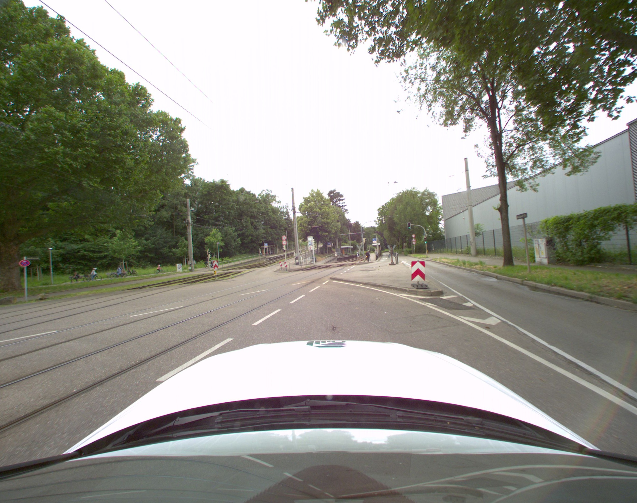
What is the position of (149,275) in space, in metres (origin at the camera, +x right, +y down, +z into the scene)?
(-23.25, 3.38, 32.01)

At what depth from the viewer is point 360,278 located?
1253cm

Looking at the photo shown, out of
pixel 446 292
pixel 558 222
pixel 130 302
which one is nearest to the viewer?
pixel 446 292

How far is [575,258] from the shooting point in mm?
12324

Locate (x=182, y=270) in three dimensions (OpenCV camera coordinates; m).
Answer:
(-22.41, 3.15, 38.18)

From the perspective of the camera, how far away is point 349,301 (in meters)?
7.45

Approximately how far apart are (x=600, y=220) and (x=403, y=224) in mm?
41285

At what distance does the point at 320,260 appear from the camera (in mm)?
45938

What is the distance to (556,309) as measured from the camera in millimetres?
5785

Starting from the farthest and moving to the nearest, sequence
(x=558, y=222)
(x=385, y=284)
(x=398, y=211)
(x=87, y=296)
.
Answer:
1. (x=398, y=211)
2. (x=87, y=296)
3. (x=558, y=222)
4. (x=385, y=284)

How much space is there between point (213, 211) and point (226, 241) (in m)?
15.8

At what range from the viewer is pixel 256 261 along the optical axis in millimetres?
52444

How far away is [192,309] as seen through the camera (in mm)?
7813

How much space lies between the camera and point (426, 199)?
56298 mm

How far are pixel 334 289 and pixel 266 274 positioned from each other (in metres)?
13.6

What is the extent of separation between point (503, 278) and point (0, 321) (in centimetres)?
2037

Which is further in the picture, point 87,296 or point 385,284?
point 87,296

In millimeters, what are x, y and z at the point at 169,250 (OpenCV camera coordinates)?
(-29370, 8, 45730)

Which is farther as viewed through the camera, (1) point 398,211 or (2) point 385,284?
(1) point 398,211

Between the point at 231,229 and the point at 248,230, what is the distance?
17.0ft

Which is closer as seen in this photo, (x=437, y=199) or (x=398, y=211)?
(x=398, y=211)

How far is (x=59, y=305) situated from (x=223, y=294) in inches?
328

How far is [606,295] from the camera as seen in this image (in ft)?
20.2
